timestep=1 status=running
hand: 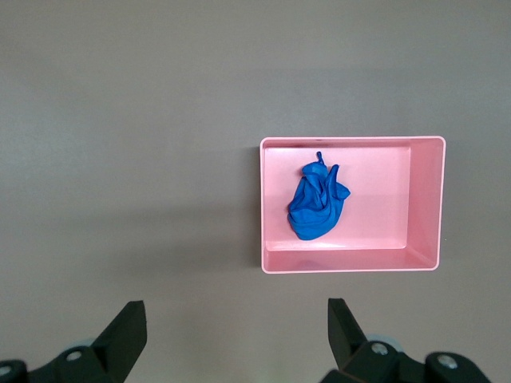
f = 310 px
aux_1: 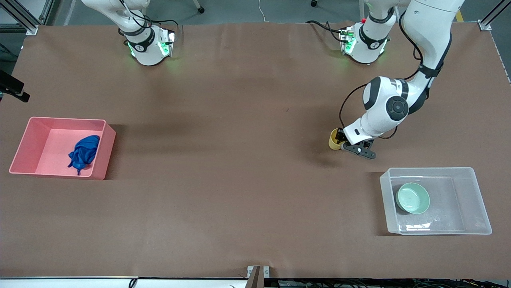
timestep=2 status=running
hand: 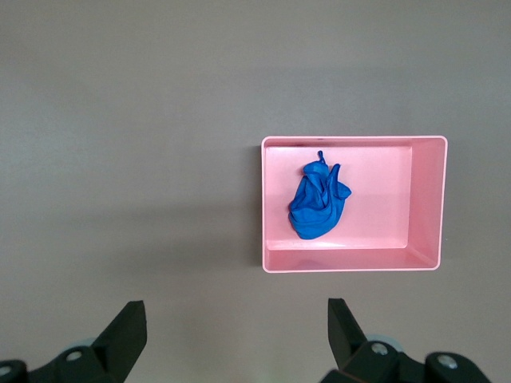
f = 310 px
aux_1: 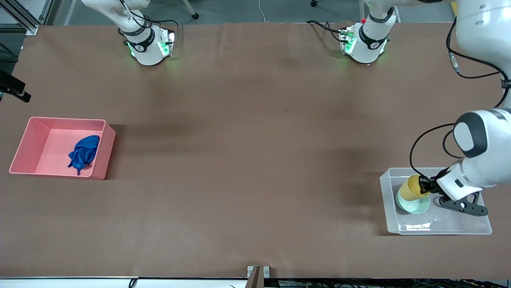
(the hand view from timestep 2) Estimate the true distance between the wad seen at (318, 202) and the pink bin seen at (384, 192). 15.0 cm.
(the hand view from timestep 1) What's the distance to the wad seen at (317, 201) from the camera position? 59.5 cm.
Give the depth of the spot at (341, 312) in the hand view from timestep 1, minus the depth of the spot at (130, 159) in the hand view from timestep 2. -48.6 cm.
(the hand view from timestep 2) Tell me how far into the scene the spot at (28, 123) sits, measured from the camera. 60.9 cm.
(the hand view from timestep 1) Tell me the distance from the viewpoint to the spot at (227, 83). 60.2 cm.
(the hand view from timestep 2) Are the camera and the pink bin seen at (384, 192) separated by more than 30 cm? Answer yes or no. Yes.
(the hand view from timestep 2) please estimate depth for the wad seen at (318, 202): 59.4 cm.
